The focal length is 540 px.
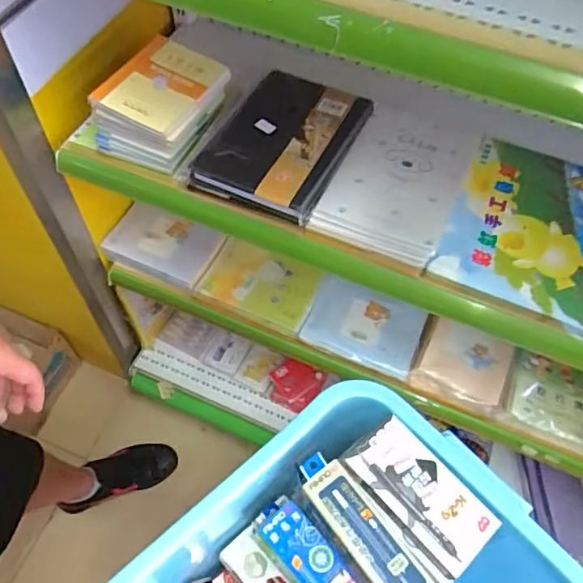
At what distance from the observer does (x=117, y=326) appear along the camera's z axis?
3.641 feet

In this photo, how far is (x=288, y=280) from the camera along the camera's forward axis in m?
0.909

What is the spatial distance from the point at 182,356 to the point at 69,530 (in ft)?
1.404

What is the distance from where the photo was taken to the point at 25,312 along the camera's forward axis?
123.2cm

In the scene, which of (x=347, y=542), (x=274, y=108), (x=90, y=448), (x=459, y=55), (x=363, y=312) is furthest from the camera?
(x=90, y=448)

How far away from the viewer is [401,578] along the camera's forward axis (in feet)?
1.600

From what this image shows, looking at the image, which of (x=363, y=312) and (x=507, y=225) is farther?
(x=363, y=312)

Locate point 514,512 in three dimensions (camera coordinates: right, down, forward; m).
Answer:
(0.218, 0.216, 0.527)

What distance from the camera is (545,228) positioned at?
63.6 centimetres

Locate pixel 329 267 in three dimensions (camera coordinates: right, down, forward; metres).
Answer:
(0.045, -0.028, 0.641)

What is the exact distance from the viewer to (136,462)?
46.47 inches

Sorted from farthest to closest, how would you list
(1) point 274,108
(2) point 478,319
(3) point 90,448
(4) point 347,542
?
(3) point 90,448 → (1) point 274,108 → (2) point 478,319 → (4) point 347,542

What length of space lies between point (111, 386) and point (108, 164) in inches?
30.14

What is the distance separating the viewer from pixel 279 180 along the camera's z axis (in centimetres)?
59.5

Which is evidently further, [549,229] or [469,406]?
[469,406]

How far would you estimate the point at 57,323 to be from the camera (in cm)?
125.9

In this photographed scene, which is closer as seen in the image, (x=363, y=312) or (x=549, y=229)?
(x=549, y=229)

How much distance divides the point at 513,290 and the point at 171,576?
0.496 m

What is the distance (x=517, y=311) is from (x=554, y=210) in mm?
156

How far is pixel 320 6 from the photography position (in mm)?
386

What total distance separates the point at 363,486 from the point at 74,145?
543mm

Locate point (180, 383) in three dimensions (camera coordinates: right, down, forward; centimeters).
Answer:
(-24.0, 19.9, 116.6)

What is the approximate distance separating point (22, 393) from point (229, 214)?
296 millimetres
